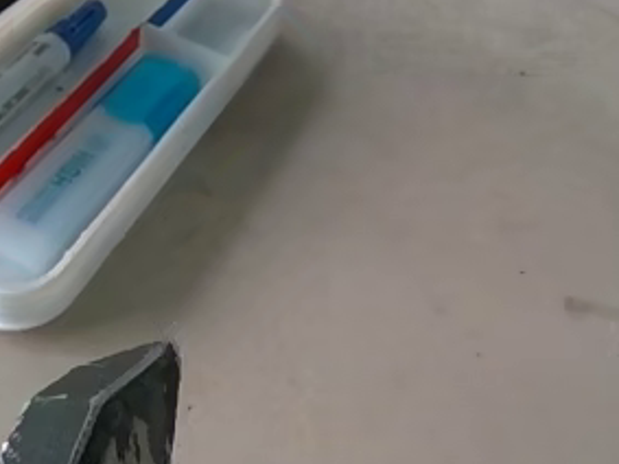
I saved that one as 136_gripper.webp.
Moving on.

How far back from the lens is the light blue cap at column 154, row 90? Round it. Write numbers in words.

Thirty-one centimetres.

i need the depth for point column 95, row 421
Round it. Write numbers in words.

Seven centimetres.

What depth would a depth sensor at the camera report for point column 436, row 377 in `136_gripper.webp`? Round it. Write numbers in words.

Twenty-five centimetres.

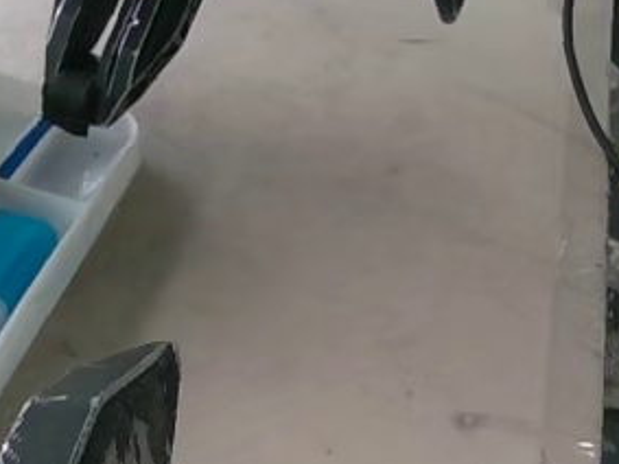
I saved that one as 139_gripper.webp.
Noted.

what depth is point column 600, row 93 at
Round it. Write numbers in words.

Forty-seven centimetres.

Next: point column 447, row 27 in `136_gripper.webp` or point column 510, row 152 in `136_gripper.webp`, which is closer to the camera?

Point column 510, row 152 in `136_gripper.webp`.

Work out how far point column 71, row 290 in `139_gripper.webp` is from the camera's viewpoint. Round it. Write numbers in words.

Twenty-nine centimetres.

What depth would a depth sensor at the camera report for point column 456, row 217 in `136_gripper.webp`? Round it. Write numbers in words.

Thirty-one centimetres.

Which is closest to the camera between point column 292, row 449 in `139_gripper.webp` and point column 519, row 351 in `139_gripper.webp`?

Point column 292, row 449 in `139_gripper.webp`.

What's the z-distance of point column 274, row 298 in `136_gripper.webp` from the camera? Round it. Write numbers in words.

Twenty-six centimetres.

